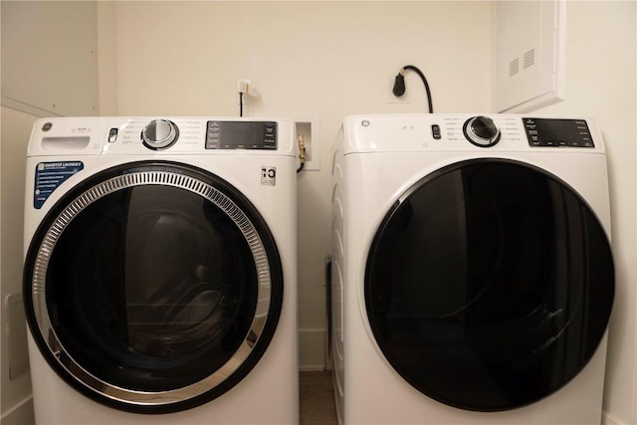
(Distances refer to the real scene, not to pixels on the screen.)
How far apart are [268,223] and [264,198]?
6 centimetres

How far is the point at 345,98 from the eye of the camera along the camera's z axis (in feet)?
4.20

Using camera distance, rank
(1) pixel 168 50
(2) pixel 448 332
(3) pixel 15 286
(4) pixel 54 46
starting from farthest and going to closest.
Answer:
(1) pixel 168 50, (4) pixel 54 46, (3) pixel 15 286, (2) pixel 448 332

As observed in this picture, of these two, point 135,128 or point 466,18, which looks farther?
point 466,18

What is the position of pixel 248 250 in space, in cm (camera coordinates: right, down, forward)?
(-16, 9, 74)

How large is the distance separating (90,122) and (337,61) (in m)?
0.89

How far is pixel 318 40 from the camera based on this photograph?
127 centimetres

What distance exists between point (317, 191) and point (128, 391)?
0.85m

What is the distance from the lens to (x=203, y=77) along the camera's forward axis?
1271 mm

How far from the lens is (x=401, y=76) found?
126cm

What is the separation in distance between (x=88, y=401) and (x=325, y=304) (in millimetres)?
778

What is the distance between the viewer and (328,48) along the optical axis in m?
1.27

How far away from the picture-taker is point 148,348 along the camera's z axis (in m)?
0.75

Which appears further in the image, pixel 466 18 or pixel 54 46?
pixel 466 18

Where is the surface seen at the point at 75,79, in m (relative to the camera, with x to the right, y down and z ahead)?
(-0.82, -0.45, 1.08)

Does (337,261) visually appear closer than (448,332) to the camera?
No

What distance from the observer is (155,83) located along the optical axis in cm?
127

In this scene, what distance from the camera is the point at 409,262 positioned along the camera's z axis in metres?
0.70

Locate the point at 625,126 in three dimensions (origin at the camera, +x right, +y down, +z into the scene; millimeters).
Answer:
(708, -197, 742)

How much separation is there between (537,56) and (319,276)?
41.0 inches

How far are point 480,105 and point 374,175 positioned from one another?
88 centimetres

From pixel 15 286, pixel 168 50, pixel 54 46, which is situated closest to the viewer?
pixel 15 286

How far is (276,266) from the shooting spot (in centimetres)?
74
